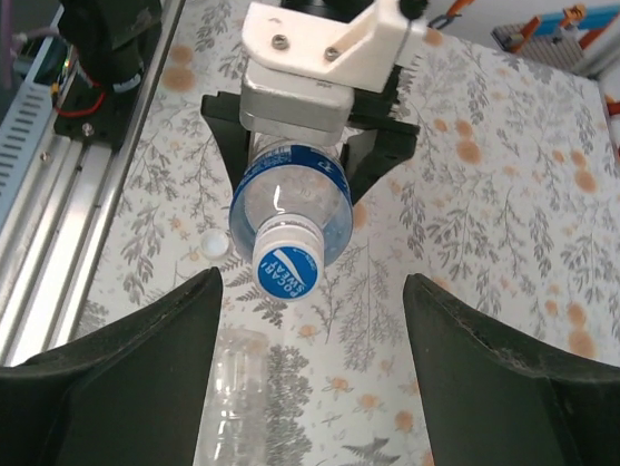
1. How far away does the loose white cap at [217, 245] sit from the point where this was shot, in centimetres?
47.1 centimetres
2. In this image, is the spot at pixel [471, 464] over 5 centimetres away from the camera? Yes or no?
yes
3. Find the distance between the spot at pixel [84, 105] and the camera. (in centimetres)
48.2 centimetres
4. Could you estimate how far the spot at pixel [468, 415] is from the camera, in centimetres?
8.8 centimetres
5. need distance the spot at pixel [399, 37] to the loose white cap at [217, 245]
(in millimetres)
362 millimetres
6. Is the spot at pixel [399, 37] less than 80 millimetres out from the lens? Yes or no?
no
